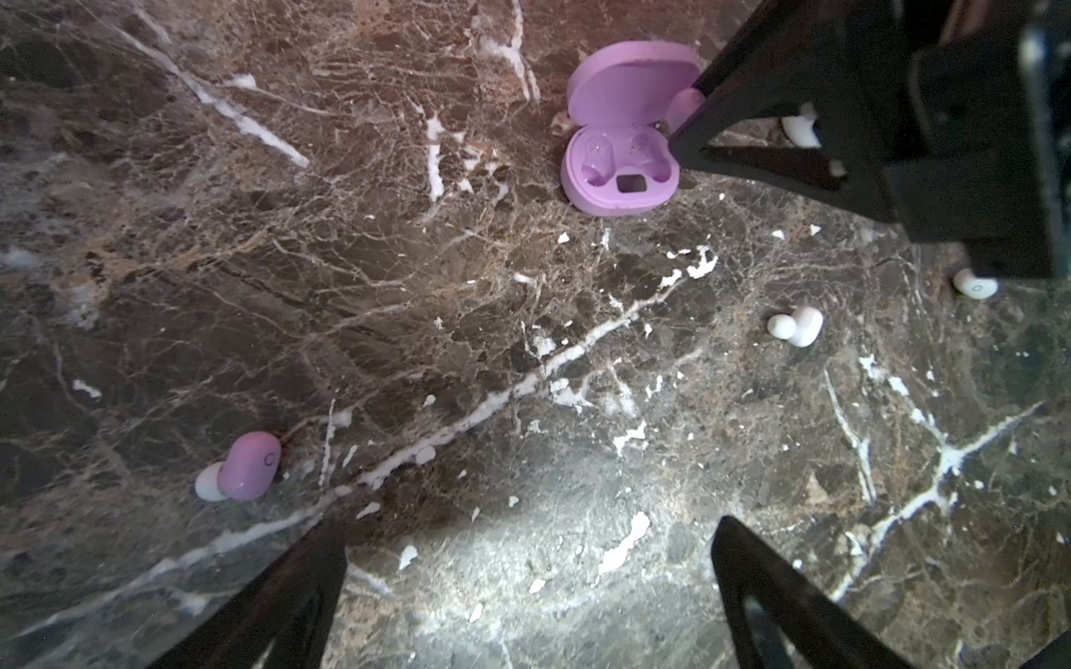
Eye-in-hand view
Input: Along the camera's left-right direction, which way would the lilac earbud near <240, 477> have to move to get closer to the lid: right or left?
Output: right
Input: If this photo were flipped vertically, which side of the lilac earbud near <240, 477> would the lid appear on, left or right?
Output: right
Input: Reading the picture upward from its lower edge, which comes last, the lilac earbud near <240, 477> or the lid?
Output: the lid
